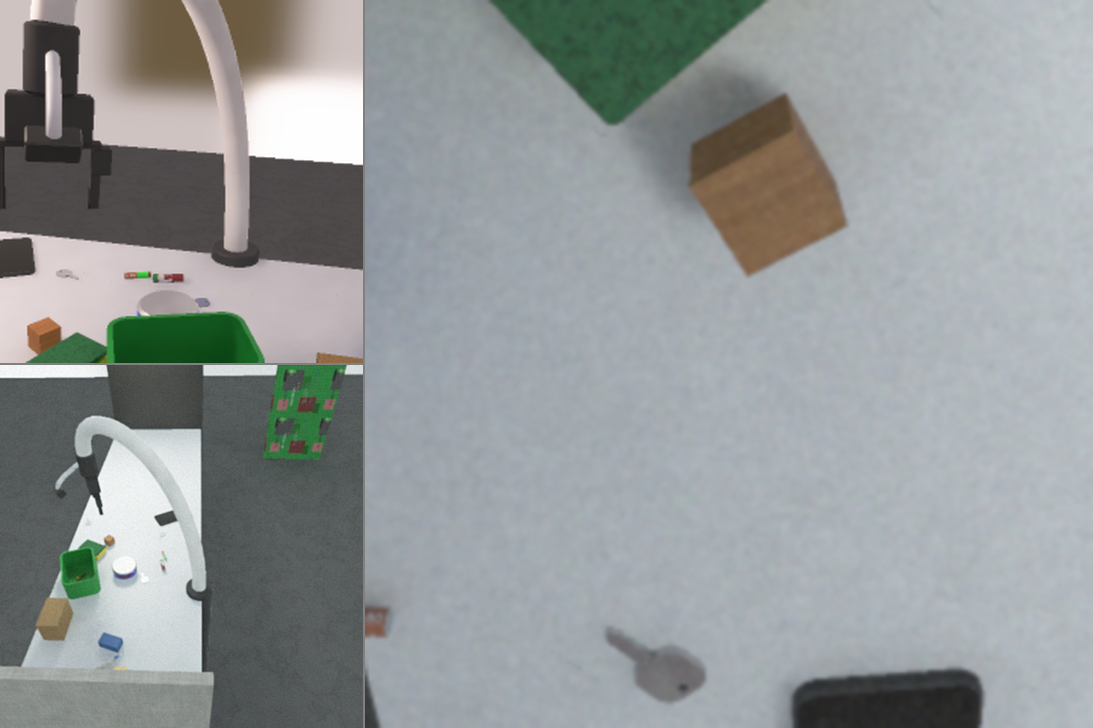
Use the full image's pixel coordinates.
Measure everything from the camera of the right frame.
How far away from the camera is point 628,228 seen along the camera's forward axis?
0.976ft

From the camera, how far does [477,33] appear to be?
0.267 metres

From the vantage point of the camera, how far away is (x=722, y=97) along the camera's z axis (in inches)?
10.89

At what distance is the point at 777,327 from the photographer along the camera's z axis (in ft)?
1.037

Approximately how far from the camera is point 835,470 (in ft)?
1.136

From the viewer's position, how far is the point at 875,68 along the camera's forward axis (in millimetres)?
273

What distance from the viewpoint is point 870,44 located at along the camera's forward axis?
26.9cm

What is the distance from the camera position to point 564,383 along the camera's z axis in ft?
1.069
